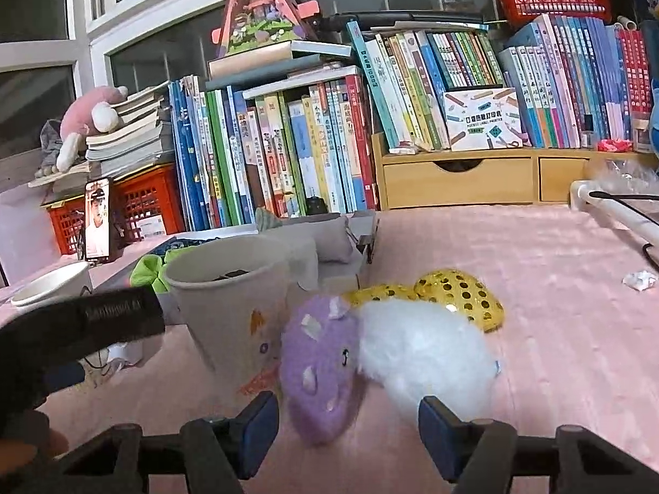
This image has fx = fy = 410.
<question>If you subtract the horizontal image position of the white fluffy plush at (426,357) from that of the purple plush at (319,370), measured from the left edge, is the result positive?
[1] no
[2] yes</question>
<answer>[1] no</answer>
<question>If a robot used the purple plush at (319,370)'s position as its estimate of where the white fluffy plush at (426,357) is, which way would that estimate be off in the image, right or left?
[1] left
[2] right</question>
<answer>[1] left</answer>
